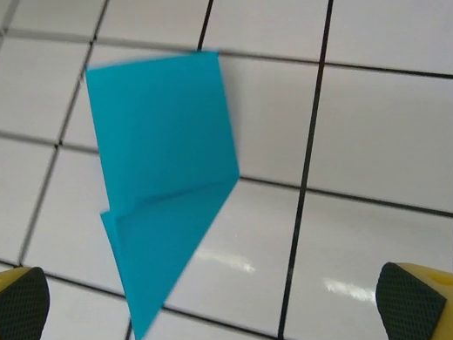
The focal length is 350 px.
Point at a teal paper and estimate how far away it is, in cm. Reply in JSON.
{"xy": [161, 118], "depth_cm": 24.4}
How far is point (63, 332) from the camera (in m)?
0.244
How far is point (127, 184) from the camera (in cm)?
23.6
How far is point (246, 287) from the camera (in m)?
0.232
